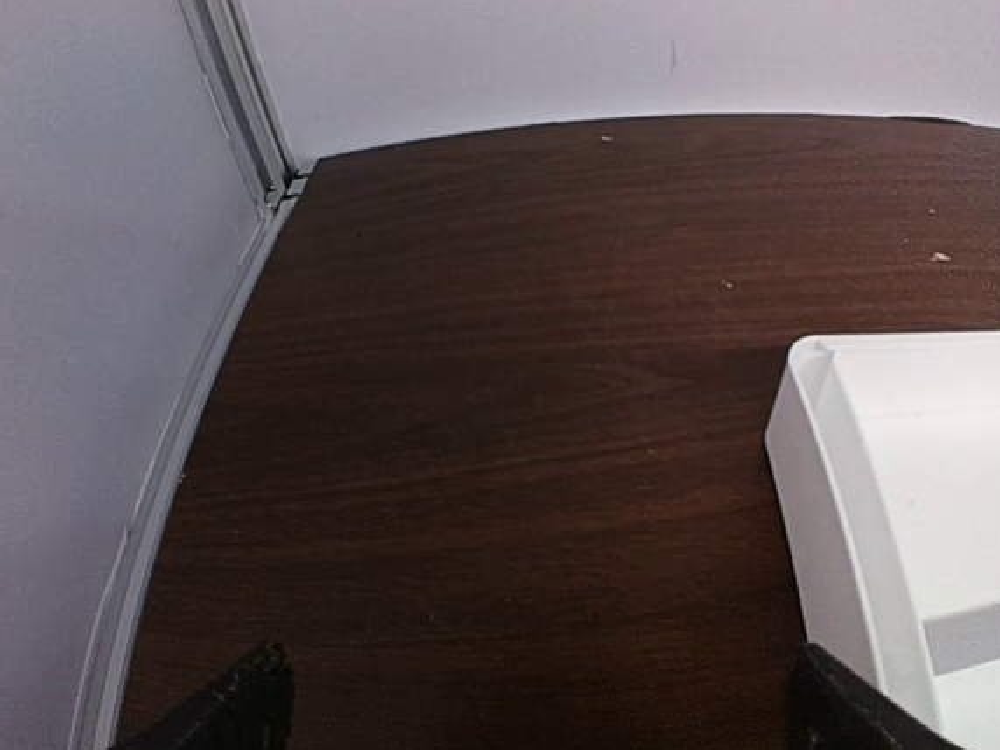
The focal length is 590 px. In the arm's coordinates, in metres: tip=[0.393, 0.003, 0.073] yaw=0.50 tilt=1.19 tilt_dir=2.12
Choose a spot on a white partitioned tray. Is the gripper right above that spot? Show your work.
White partitioned tray: pixel (925, 449)
Where the gripper would land: (566, 738)
Error right in the image: about 0.131 m
Error up in the image: about 0.079 m
Image right, in the arm's axes = (cos(yaw), sin(yaw)) = (cos(0.50), sin(0.50)) = (0.878, 0.479)
Image up, in the arm's axes = (-sin(yaw), cos(yaw)) = (-0.479, 0.878)
Move = error right * image right + error up * image up = 0.131 * (0.878, 0.479) + 0.079 * (-0.479, 0.878) = (0.077, 0.132) m
New position = tip + move = (0.393, 0.003) + (0.077, 0.132) = (0.470, 0.135) m
Length of the move = sqrt(0.077^2 + 0.132^2) = 0.153 m
Lined up (within 0.02 m)? 0.153 >= 0.02, so no
